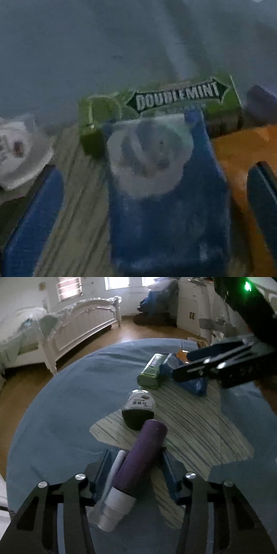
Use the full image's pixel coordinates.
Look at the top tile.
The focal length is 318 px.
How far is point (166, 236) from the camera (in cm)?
11.2
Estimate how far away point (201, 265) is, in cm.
10.6
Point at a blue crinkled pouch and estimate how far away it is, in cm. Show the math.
Position in the image: (170, 212)
Edges: (109, 203), (229, 196)
Apparent size = √((229 − 109)² + (203 − 196)²) = 120 px
Actual size ≈ 4.7 cm
Distance from the camera = focal length × actual size ÷ apparent size = 318 × 4.7 ÷ 120 = 12.5 cm
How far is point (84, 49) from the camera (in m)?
0.203
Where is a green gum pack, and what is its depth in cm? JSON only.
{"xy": [165, 104], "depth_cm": 15.4}
